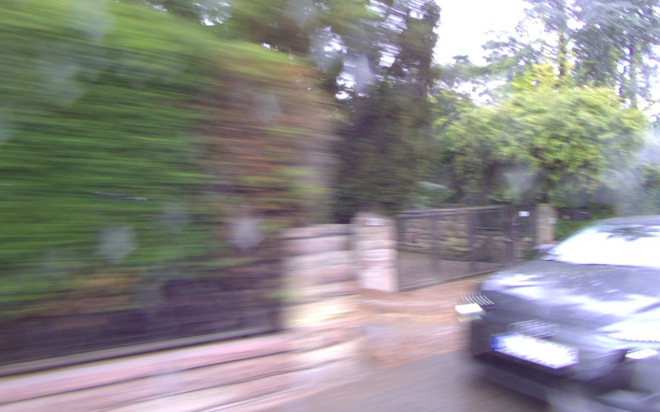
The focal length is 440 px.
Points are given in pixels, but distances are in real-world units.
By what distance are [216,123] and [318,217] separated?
4.33 ft

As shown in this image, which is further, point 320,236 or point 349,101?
point 349,101

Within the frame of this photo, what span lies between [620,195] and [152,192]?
37.7 feet

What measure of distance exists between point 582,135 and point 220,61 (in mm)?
9738

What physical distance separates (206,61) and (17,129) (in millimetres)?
1242

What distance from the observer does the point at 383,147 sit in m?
7.71

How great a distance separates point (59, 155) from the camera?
2398 mm

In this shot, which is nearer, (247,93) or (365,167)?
(247,93)

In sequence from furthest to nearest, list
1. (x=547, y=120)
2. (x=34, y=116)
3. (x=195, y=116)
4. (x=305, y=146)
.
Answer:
(x=547, y=120) > (x=305, y=146) > (x=195, y=116) > (x=34, y=116)

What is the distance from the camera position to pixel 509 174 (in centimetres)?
1179

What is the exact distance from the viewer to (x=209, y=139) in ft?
10.3

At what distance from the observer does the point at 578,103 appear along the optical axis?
1040cm

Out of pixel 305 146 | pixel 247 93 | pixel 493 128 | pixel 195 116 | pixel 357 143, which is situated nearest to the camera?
pixel 195 116

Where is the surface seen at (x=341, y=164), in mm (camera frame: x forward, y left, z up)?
(7686, -185, 691)

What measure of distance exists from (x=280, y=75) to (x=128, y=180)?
145 centimetres

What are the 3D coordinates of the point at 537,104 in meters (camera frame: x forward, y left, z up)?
(11.75, -5.21, 2.47)

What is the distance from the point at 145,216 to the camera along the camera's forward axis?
2.74m

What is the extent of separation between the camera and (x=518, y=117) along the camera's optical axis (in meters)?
11.3

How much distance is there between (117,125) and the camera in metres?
2.57

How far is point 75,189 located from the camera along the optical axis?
248 cm

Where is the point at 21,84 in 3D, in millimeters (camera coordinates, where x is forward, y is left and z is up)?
(2229, 1637, 624)

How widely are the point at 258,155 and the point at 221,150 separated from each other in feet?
1.00
